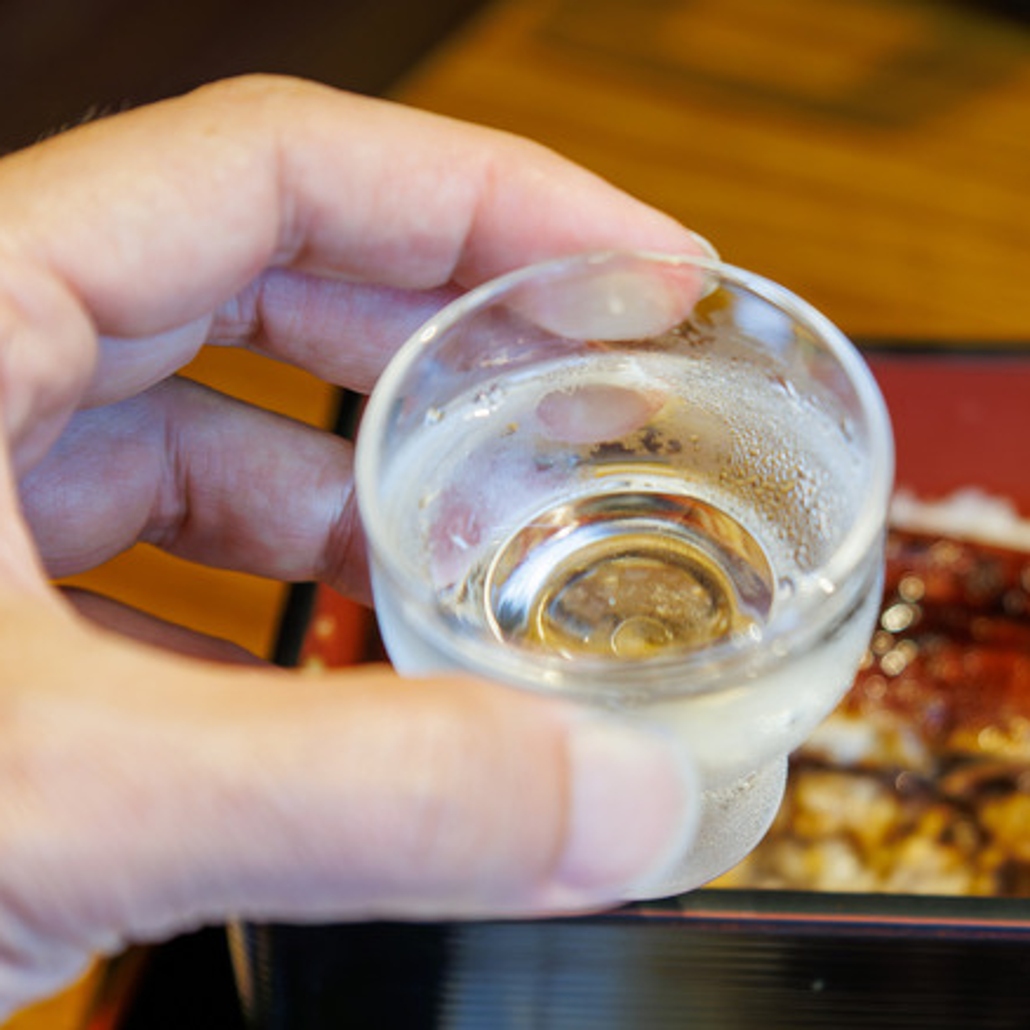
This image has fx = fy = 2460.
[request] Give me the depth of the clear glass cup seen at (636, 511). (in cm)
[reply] Seen from the camera, the clear glass cup seen at (636, 511) lies at a depth of 26.3 centimeters.
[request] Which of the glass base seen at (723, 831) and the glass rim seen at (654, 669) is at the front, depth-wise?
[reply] Of the glass base seen at (723, 831) and the glass rim seen at (654, 669), nearest the camera position is the glass rim.
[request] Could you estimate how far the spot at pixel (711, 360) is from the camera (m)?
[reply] The distance from the camera to the spot at pixel (711, 360) is 0.259 meters.
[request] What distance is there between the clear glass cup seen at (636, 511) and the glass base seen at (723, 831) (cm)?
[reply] The distance of the clear glass cup seen at (636, 511) from the glass base seen at (723, 831) is about 3.5 centimeters.
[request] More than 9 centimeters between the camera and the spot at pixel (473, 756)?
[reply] Yes.
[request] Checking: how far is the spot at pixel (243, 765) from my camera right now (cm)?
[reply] The z-distance from the camera to the spot at pixel (243, 765) is 20.9 centimeters.
